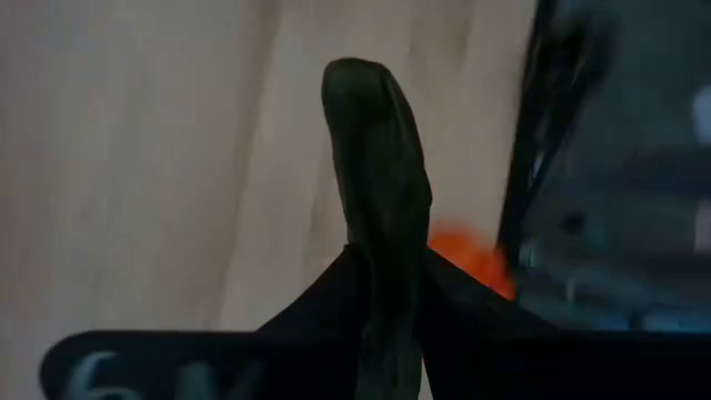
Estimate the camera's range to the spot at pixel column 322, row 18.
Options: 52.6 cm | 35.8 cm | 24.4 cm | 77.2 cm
24.4 cm
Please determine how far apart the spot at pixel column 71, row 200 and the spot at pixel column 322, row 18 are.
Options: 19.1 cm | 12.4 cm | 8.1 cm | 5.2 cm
19.1 cm
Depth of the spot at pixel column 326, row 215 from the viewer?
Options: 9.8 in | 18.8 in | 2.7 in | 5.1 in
9.8 in
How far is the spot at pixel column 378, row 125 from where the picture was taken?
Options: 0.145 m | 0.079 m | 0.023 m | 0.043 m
0.079 m
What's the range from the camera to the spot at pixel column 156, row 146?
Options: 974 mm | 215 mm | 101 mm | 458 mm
215 mm
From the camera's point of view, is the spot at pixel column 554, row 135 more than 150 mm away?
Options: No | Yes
Yes
